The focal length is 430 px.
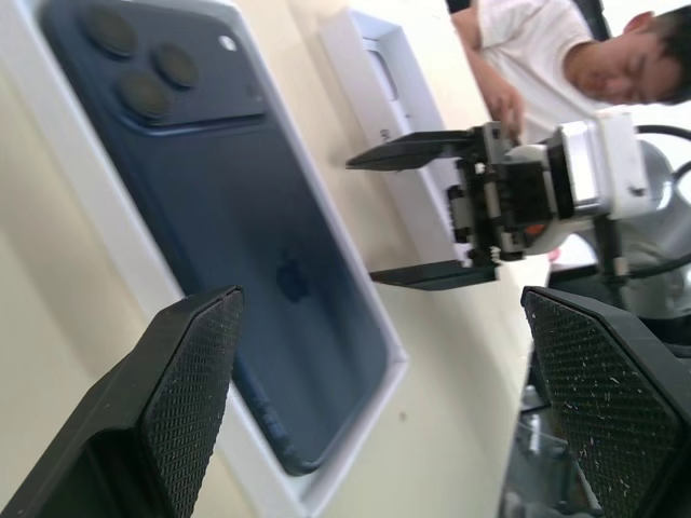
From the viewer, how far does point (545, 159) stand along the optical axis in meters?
0.216

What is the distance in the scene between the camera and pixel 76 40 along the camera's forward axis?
0.401 ft

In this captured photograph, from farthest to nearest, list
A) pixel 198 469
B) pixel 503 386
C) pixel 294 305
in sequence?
1. pixel 503 386
2. pixel 294 305
3. pixel 198 469

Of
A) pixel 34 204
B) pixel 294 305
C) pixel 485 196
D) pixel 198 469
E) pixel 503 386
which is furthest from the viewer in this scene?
pixel 503 386

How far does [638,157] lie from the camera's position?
0.187m

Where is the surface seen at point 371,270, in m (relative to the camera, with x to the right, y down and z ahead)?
(0.016, 0.006, 0.256)

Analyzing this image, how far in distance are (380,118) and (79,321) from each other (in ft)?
0.791

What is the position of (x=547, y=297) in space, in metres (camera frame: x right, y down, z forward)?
(0.045, 0.008, 0.095)

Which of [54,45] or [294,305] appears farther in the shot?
[294,305]

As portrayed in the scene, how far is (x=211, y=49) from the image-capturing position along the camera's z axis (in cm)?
17.0

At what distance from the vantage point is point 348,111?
0.994 feet

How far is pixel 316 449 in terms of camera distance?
0.494 ft

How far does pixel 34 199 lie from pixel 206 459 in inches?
3.50

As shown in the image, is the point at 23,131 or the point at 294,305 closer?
the point at 23,131

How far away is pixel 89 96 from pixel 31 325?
6.5cm

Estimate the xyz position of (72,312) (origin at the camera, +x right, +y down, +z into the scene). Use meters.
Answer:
(-0.076, 0.015, 0.117)

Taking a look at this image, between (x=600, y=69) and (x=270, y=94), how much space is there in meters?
0.959

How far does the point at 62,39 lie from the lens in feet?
0.392

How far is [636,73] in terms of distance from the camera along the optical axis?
87.3 centimetres

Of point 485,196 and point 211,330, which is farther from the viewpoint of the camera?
point 485,196

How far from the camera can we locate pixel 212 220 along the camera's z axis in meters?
0.144

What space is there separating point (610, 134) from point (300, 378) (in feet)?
0.548
